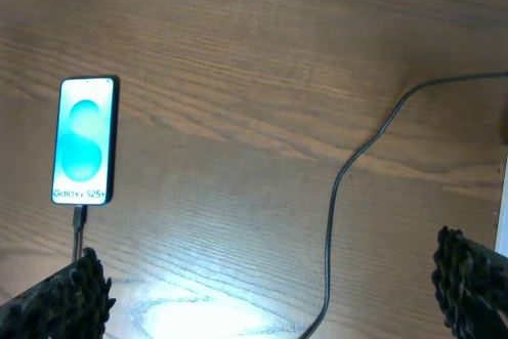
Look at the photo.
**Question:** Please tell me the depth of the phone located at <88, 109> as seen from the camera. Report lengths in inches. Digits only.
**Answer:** 16.1

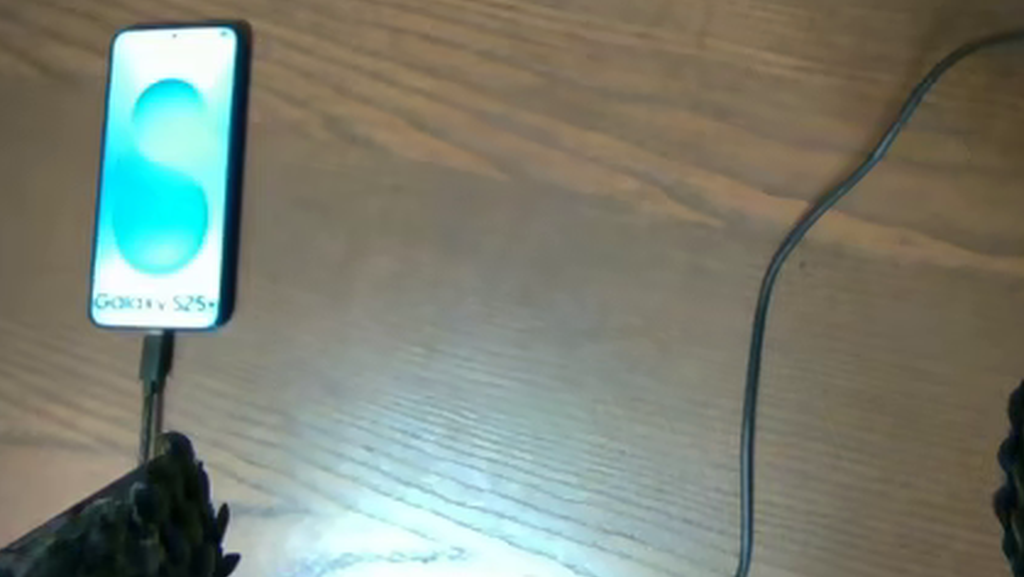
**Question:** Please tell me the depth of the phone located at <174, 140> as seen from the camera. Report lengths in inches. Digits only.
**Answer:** 16.0

